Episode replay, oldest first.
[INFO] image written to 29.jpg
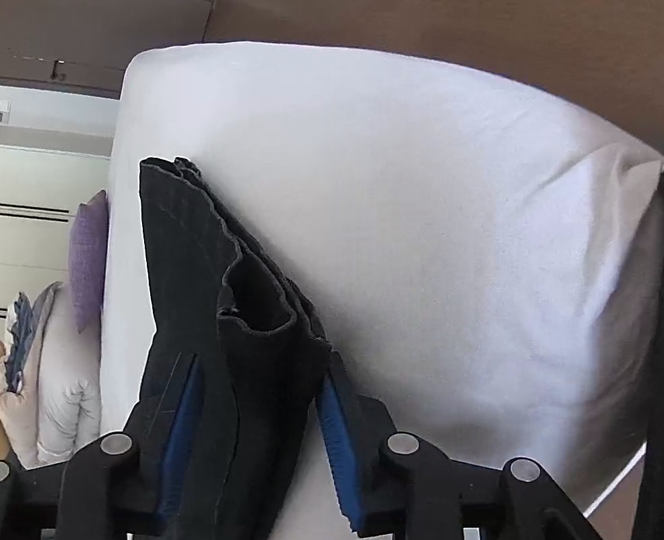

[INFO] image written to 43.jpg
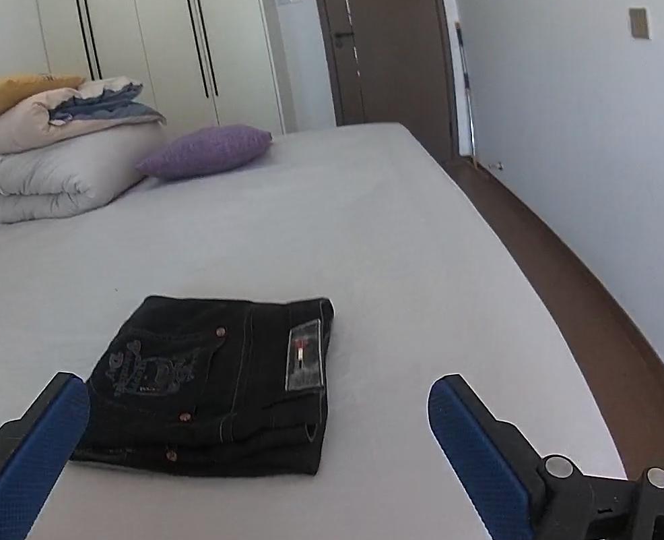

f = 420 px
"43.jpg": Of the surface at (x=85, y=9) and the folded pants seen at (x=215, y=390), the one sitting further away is the surface at (x=85, y=9).
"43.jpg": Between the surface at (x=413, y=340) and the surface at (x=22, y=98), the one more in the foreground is the surface at (x=413, y=340).
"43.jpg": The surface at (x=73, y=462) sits 0.32 m from the camera.
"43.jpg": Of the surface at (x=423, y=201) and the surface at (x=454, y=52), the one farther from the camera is the surface at (x=454, y=52).
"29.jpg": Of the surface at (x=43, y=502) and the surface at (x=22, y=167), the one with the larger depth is the surface at (x=22, y=167).
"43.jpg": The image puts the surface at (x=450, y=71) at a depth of 3.01 m.
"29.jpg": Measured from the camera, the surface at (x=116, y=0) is 2.23 m away.
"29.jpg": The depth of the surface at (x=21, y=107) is 2.15 m.
